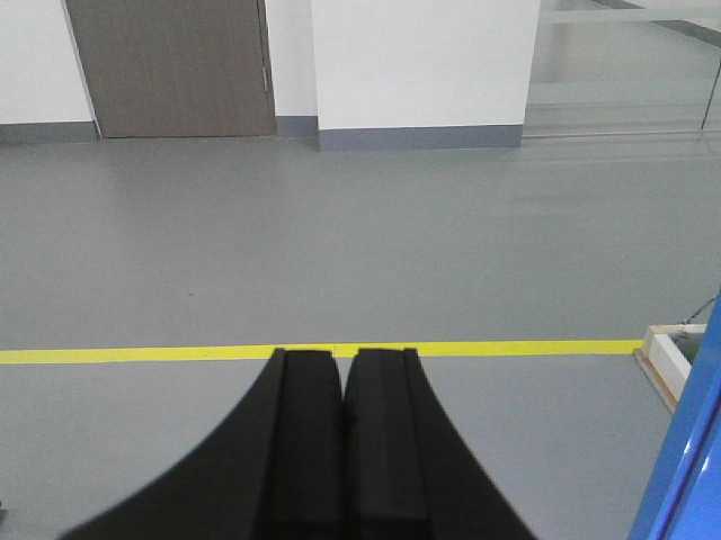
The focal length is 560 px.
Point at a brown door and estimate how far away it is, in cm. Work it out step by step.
Location: (170, 68)
Endpoints: (82, 69), (270, 69)
Size in the image = 270 - 82 = 188 px
Actual size ≈ 93.0 cm
Distance from the camera = focal length * actual size / size in the image = 560 * 93.0 / 188 = 277.0 cm
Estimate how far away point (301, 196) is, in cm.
227.2
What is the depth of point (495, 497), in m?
0.082
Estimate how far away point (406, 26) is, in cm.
240.3
